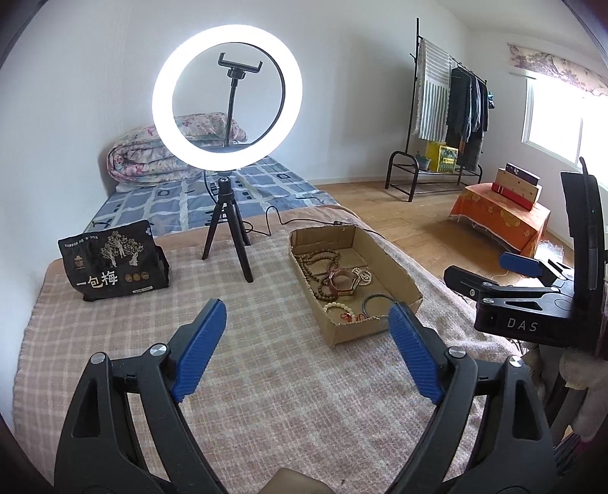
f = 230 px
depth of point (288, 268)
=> Around 49.0 cm.
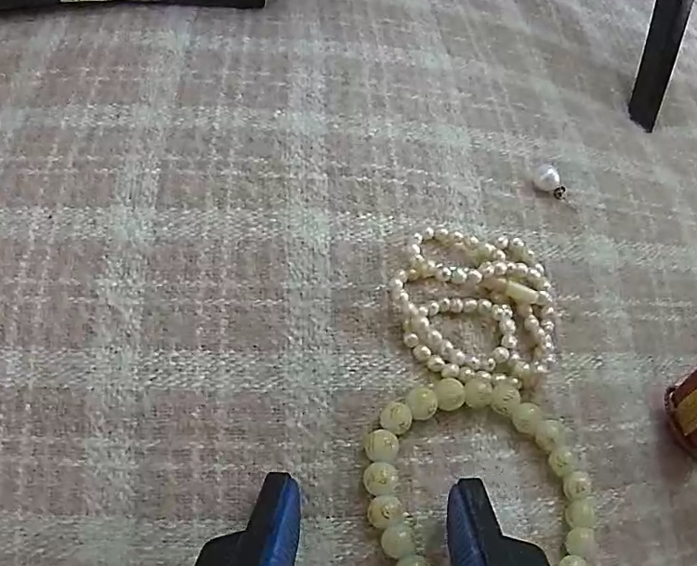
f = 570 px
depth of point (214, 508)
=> Around 11.4 cm.
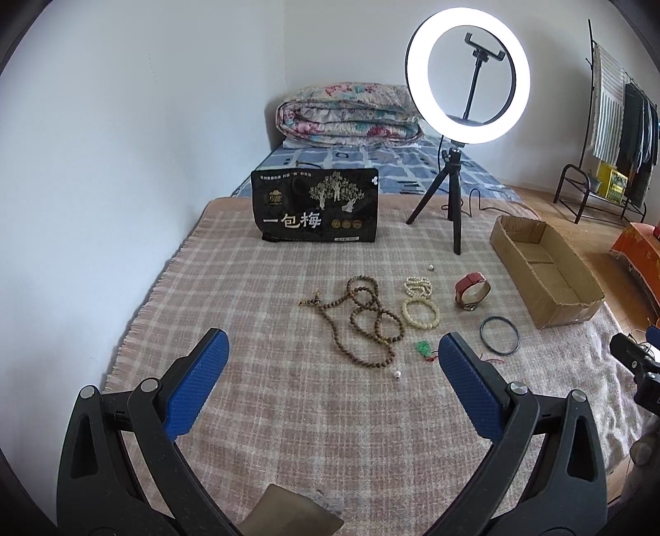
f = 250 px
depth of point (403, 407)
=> Around 24.4 cm.
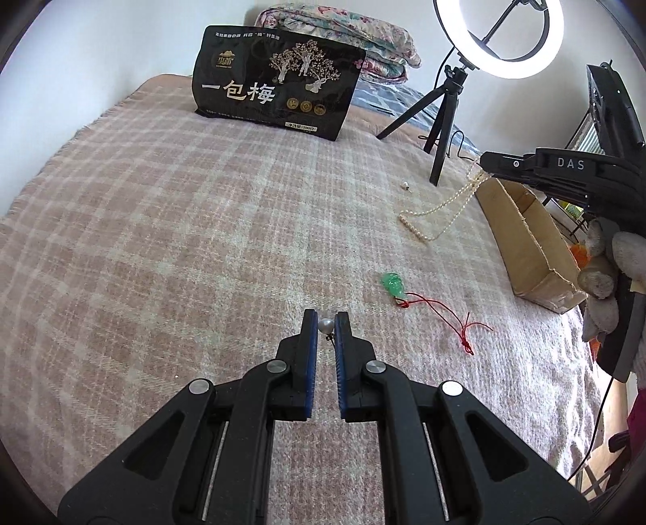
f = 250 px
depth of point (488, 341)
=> Around 19.1 cm.
